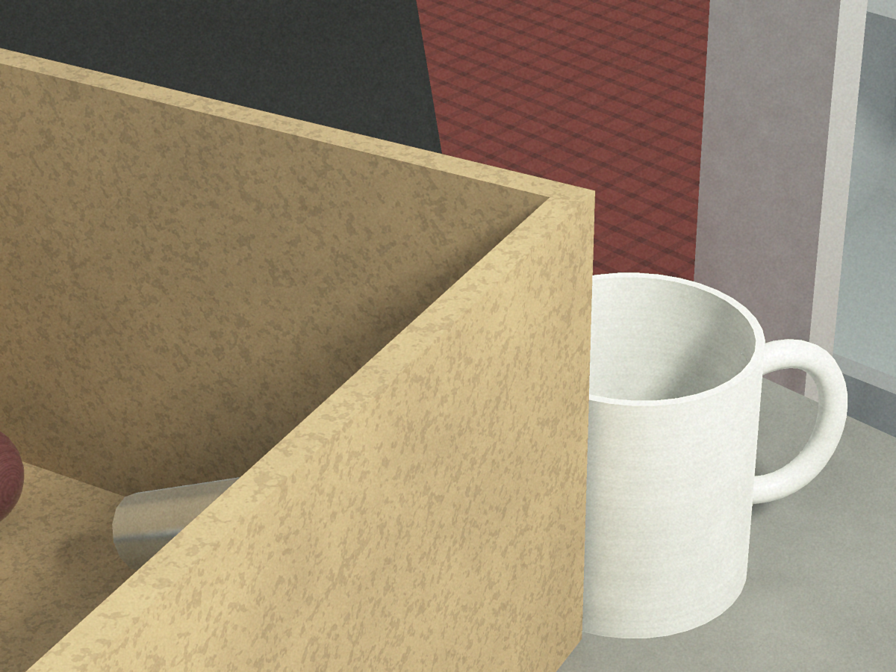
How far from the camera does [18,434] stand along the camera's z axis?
0.802 m

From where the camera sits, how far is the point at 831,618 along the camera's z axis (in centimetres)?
72.9

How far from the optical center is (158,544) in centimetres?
70.7

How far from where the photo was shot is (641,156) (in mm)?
2573

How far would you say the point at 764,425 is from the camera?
83.1 cm

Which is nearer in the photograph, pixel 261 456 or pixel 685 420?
pixel 685 420

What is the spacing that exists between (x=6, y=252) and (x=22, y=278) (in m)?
0.011

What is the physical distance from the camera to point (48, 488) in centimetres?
79.3

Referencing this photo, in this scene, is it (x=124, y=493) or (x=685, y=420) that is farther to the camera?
(x=124, y=493)

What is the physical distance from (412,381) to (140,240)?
7.78 inches

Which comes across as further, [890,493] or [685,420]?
[890,493]

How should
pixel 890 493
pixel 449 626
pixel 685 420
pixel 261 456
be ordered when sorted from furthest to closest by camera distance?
pixel 890 493
pixel 261 456
pixel 685 420
pixel 449 626

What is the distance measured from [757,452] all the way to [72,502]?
0.851ft

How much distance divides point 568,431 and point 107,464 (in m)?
0.205

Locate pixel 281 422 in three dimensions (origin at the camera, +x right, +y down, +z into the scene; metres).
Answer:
(-0.057, 0.029, 0.728)

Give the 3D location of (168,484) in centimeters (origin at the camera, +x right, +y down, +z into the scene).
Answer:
(-10.1, 5.4, 77.2)

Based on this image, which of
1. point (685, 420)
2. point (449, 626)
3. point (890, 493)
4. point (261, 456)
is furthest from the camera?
point (890, 493)

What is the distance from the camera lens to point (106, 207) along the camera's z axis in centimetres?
72.2

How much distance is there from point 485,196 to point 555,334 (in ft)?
0.154

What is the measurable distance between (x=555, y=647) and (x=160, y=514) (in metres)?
0.138

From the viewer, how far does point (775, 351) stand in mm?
723

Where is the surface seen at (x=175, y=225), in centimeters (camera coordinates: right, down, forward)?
(-9.1, -3.7, 71.0)

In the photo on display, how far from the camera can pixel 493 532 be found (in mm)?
628
